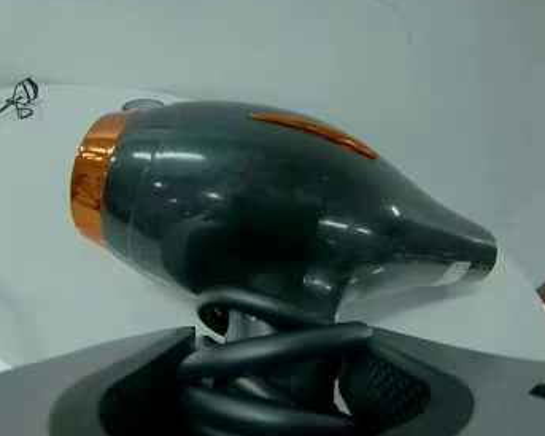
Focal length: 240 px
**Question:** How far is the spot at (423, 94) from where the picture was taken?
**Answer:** 30.6 centimetres

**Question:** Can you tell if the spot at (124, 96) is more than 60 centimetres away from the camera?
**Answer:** Nope

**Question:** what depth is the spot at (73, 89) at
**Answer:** 29.9 centimetres

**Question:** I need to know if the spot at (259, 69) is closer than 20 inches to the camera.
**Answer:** Yep

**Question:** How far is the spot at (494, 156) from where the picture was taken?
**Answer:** 35.6 centimetres

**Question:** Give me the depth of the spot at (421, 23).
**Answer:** 23.8 centimetres

